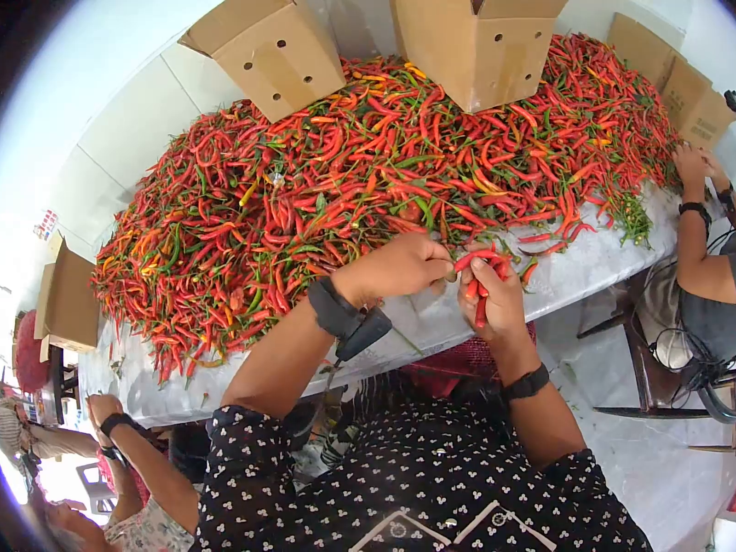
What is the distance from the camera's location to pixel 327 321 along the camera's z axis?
27.2 centimetres

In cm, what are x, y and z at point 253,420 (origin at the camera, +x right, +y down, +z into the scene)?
(-11.5, 13.8, 23.4)

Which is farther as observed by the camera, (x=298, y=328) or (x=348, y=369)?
(x=348, y=369)

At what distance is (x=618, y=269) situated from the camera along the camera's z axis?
323 mm

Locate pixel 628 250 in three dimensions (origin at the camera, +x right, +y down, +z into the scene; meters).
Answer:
(0.441, -0.053, 0.329)

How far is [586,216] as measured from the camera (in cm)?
36.3

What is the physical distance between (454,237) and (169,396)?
573 millimetres

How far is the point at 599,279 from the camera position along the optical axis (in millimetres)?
326

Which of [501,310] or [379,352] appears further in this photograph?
[379,352]

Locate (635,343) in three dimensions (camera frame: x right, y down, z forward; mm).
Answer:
(783, 189, 535)

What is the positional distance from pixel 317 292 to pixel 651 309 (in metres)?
0.856

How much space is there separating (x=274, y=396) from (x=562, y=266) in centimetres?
41.7

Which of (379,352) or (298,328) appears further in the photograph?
(379,352)

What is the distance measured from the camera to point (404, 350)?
1.154ft

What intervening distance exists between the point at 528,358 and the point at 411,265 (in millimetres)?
181

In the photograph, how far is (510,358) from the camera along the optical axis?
0.292 metres

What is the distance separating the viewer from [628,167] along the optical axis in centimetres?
35.6

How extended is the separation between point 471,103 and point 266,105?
0.326 meters

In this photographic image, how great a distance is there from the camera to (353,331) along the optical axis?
301 millimetres

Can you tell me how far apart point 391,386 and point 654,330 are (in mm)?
759

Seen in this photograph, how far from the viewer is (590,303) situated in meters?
0.966
